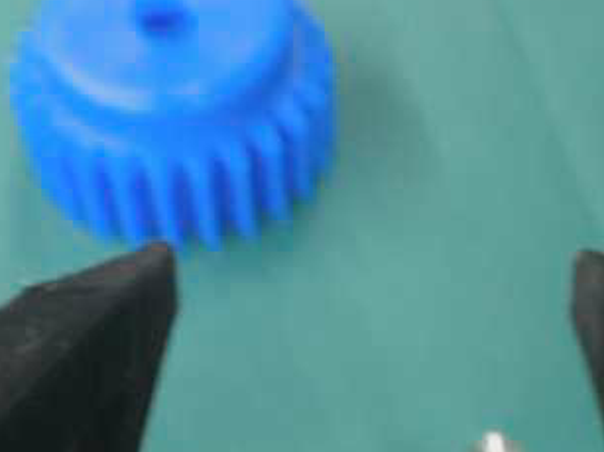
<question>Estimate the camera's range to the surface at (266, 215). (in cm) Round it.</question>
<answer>Approx. 32 cm.</answer>
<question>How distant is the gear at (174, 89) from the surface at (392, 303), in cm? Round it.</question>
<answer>Approx. 7 cm.</answer>
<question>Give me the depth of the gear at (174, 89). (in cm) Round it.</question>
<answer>Approx. 30 cm.</answer>
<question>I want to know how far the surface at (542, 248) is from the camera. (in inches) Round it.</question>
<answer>Approx. 12 in.</answer>
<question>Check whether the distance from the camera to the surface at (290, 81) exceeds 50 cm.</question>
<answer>Nope.</answer>
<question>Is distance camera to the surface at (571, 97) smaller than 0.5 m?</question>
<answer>Yep.</answer>
